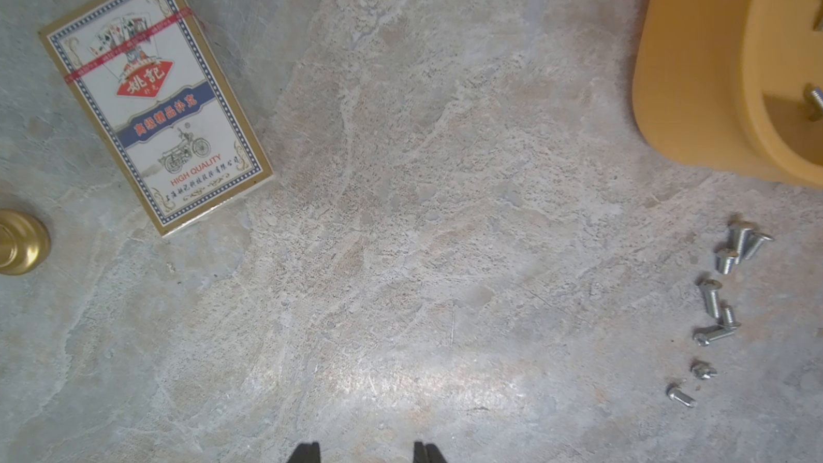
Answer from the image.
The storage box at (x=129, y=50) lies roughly 0.17 meters from the fingertips.
